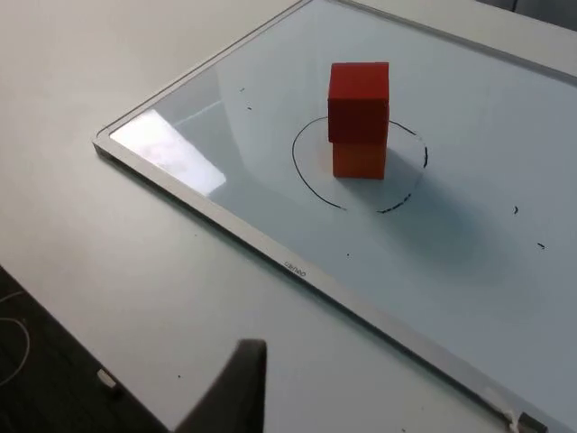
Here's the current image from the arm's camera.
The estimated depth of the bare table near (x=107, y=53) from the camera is 72.2 centimetres.
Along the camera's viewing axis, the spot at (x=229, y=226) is 50.7 centimetres out.
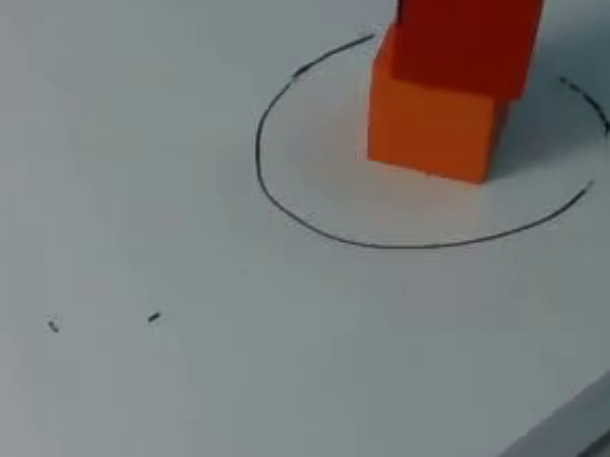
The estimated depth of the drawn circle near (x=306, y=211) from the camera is 52.4 centimetres.
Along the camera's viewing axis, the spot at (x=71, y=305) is 49.3 centimetres out.
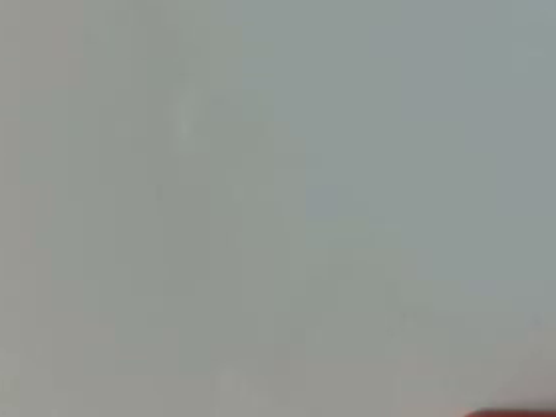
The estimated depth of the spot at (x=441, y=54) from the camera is 12.9 centimetres.
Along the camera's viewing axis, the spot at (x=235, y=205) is 12.9 centimetres out.
